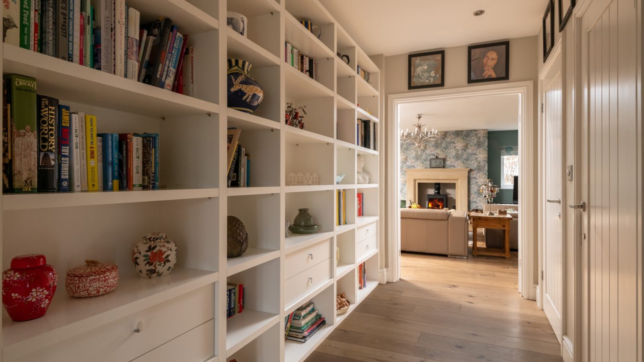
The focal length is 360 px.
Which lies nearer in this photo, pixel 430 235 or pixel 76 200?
pixel 76 200

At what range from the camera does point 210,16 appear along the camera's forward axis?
146cm

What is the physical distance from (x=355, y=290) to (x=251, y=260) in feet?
5.47

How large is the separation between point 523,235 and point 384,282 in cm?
145

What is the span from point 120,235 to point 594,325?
2257 mm

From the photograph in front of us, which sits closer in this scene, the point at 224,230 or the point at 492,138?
the point at 224,230

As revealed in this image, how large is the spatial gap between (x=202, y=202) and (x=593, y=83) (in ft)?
6.29

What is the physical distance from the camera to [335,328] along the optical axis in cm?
272

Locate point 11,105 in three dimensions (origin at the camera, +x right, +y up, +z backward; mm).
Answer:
(-785, 191, -919)

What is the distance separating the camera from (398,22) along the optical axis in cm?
315

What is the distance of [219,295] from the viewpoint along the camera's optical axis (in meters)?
1.53

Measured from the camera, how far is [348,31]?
3352 millimetres

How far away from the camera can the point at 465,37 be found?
351 centimetres

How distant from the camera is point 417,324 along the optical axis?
2.80 m

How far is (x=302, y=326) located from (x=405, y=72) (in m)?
2.84

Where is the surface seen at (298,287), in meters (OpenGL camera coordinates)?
(-0.14, -0.65, -2.23)

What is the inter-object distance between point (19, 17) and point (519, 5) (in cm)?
317

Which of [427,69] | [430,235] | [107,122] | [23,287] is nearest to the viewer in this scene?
[23,287]

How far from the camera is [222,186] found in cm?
153

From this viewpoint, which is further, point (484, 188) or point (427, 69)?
point (484, 188)

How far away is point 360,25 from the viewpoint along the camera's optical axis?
3225 millimetres

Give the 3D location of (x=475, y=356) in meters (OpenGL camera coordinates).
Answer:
(0.97, -1.11, -2.29)

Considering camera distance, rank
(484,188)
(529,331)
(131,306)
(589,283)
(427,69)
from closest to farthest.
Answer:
(131,306)
(589,283)
(529,331)
(427,69)
(484,188)
